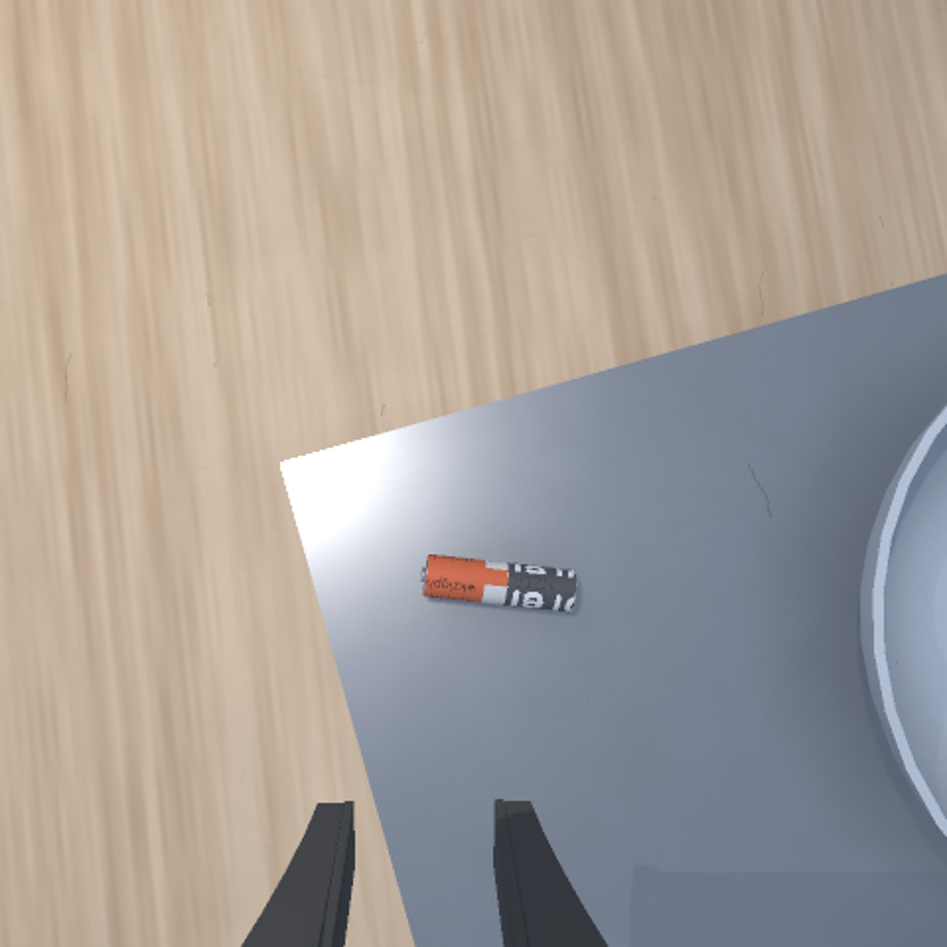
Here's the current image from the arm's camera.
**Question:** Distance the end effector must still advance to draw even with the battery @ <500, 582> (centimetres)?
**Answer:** 15.8 cm

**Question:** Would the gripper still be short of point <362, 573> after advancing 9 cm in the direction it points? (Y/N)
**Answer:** Y

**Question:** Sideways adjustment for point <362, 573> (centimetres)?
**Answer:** left: 2.2 cm

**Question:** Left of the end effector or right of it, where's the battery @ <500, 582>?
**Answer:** right

